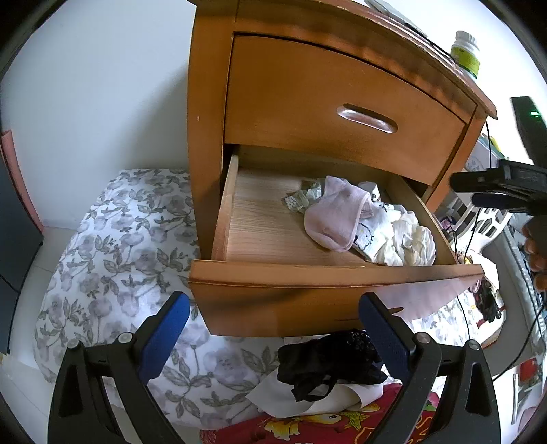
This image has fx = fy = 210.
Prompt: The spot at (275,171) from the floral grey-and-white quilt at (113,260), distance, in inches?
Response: 16.6in.

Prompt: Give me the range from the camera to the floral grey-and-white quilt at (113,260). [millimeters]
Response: 386mm.

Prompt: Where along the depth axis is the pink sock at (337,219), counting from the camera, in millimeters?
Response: 280mm.

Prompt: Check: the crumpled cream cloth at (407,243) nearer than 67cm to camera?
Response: Yes.

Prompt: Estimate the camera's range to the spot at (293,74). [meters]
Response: 0.186m.

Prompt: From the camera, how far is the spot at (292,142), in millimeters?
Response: 256mm.

